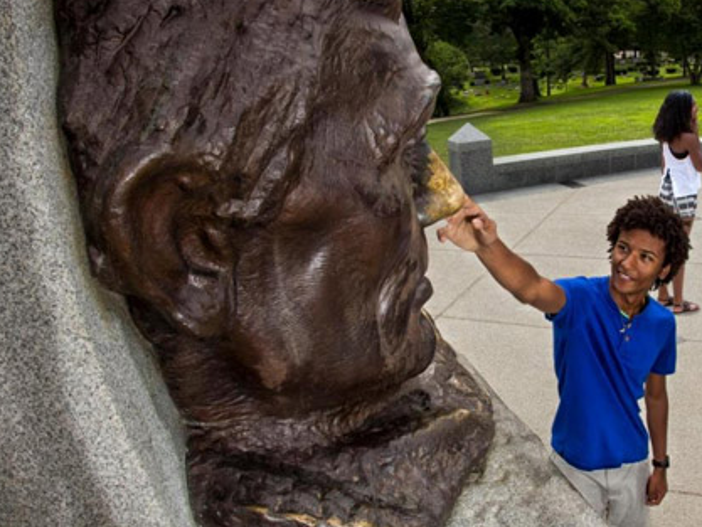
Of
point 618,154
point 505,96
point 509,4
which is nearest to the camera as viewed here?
point 618,154

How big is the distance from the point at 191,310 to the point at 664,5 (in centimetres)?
3087

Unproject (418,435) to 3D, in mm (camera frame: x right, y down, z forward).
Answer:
(228, 566, 2459)

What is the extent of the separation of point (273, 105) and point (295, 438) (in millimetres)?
1068

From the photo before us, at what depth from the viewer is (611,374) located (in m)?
2.56

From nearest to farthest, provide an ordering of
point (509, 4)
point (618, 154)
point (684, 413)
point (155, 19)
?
point (155, 19) → point (684, 413) → point (618, 154) → point (509, 4)

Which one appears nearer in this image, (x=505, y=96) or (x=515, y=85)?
(x=505, y=96)

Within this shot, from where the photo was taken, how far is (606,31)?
26.3 meters

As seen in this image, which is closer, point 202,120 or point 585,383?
point 202,120

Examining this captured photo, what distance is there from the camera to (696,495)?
3.54 metres

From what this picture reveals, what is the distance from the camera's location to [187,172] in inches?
71.7

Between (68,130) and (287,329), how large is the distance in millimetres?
705

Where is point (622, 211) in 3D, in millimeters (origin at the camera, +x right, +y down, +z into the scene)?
(1001, -196, 2636)

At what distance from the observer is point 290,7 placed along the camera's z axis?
1.83m

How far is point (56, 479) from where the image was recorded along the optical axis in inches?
75.4

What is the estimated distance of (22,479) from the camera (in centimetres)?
193

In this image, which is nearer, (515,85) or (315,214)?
(315,214)

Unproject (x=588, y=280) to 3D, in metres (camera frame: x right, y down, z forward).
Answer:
(0.86, 0.06, 2.61)

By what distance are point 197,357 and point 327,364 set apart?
36 centimetres

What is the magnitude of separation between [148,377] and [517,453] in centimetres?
130

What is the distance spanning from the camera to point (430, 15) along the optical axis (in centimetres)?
2393

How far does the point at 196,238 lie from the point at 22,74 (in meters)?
0.52

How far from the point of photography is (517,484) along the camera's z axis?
2.54 meters
